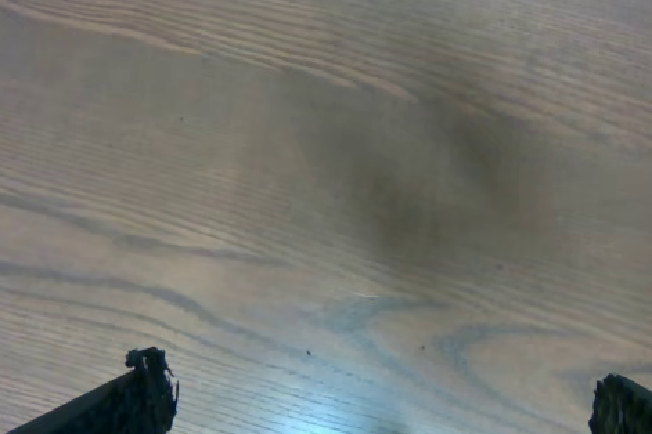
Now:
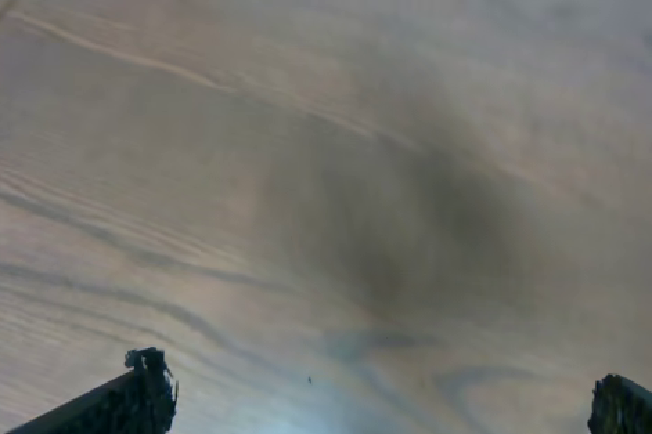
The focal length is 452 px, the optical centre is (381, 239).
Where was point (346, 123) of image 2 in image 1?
[324, 76]
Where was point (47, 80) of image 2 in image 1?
[3, 61]
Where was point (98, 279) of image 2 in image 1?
[87, 268]
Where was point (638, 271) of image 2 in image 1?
[650, 210]
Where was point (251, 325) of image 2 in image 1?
[244, 302]
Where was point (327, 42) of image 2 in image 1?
out of view
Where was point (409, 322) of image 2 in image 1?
[406, 285]
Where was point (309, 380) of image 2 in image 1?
[308, 353]
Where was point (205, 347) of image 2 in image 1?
[201, 328]
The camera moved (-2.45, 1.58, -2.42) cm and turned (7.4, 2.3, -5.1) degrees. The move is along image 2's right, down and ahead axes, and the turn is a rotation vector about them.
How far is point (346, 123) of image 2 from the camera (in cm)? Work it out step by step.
Match in image 1: (324, 76)
Lens distortion: small
Corrected for the turn = (324, 76) rotated by (-7.4, -2.3, 5.1) degrees = (320, 134)
Shift in x = 320 - 346 = -26 px
Pixels from centre = 320 - 381 = -61 px
Depth = (focal length · move right - pixels from centre · move ahead) / shift = (452 · (-2.45) - (-61) · (-2.42)) / (-26) = (-1107.4 - 147.62) / (-26) = -1255.02 / (-26) = 48.3 cm
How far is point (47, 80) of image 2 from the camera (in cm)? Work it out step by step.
Match in image 1: (3, 61)
Lens distortion: small
Corrected for the turn = (3, 61) rotated by (-7.4, -2.3, 5.1) degrees = (5, 88)
Shift in x = 5 - 47 = -42 px
Pixels from centre = 5 - 381 = -376 px
Depth = (focal length · move right - pixels from centre · move ahead) / shift = (452 · (-2.45) - (-376) · (-2.42)) / (-42) = (-1107.4 - 909.92) / (-42) = -2017.32 / (-42) = 48.0 cm
